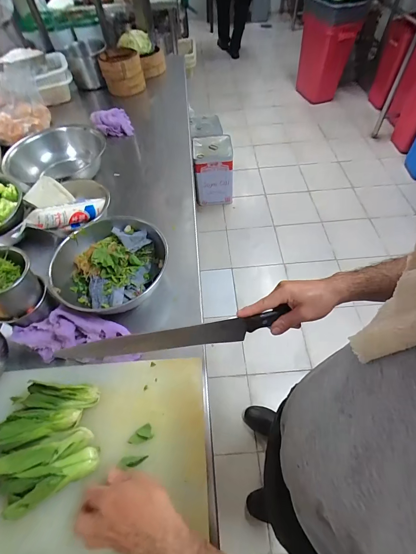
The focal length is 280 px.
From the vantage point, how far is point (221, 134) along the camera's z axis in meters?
1.860

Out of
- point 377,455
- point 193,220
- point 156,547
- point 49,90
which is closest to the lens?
point 377,455

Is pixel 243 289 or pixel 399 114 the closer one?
pixel 243 289

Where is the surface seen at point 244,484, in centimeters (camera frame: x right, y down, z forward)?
(14.4, 81.2, 110.8)

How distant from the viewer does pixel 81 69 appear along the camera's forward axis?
1100mm

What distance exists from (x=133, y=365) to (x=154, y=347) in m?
0.104

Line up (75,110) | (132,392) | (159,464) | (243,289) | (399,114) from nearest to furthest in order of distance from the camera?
(159,464) < (132,392) < (75,110) < (243,289) < (399,114)

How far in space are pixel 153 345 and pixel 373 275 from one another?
1.047 feet

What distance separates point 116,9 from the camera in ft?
4.627

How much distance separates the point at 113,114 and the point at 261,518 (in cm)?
149.8

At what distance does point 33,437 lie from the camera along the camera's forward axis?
40.1 cm

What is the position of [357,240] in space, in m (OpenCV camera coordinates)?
(1.002, -0.246, 1.892)

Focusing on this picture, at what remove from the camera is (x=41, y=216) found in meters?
0.572

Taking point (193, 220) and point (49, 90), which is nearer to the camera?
point (193, 220)

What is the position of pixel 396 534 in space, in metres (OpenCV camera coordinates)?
(0.130, 0.178, 0.195)

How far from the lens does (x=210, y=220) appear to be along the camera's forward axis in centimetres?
188.4

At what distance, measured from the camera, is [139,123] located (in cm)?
128.0

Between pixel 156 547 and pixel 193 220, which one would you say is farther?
pixel 193 220

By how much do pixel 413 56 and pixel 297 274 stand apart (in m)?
1.692

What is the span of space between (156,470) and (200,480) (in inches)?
2.37

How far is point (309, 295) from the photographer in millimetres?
394

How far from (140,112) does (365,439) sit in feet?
4.541

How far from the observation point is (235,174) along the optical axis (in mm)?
2116
